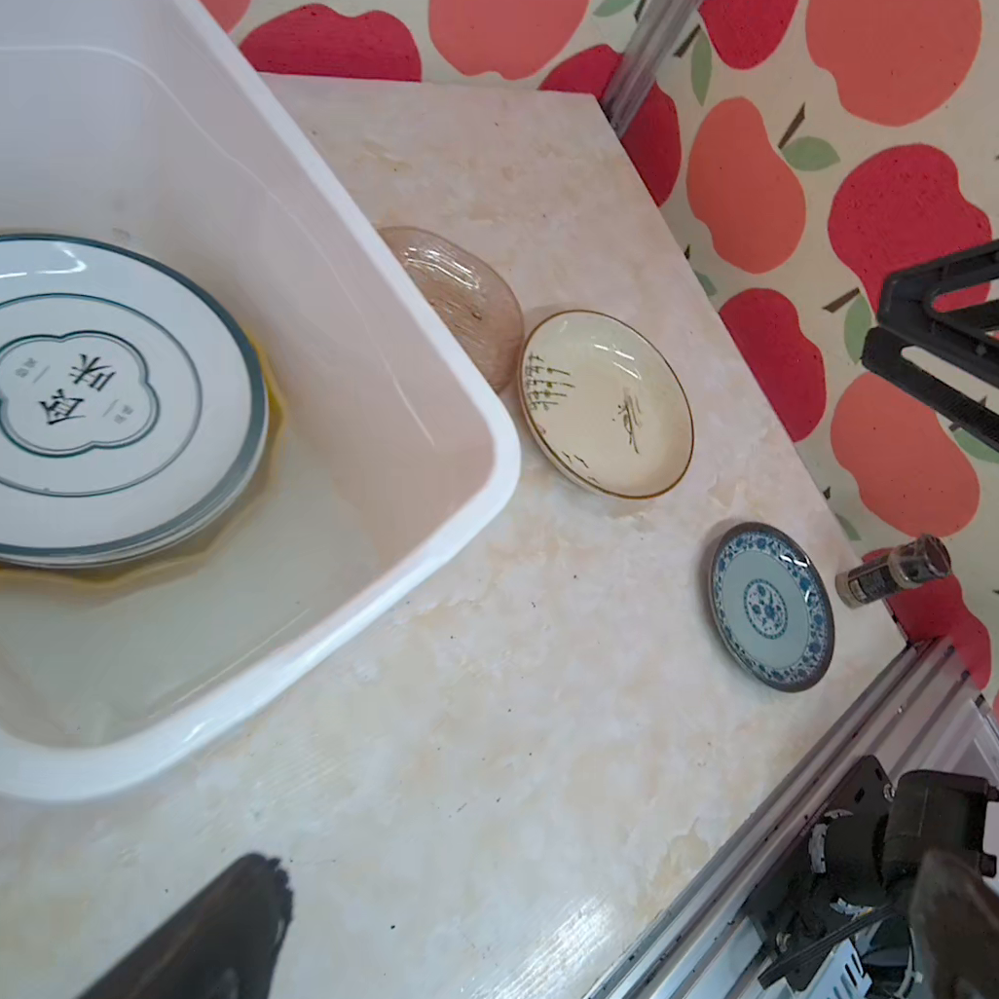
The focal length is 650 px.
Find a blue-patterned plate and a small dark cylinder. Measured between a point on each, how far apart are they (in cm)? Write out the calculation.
Blue-patterned plate: pixel (771, 607), depth ~ 62.2 cm
Small dark cylinder: pixel (891, 570), depth ~ 63.1 cm
Offset across the image ~ 12.3 cm
Depth offset = 63.1 - 62.2 = 0.9 cm
Total distance = sqrt(offset across the image**2 + depth offset**2) = sqrt(12.3**2 + 0.9**2) = 12.3 cm
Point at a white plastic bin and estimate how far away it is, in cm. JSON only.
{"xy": [474, 504], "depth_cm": 30.0}
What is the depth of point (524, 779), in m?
0.445
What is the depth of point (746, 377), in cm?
74.4
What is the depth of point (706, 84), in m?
0.760
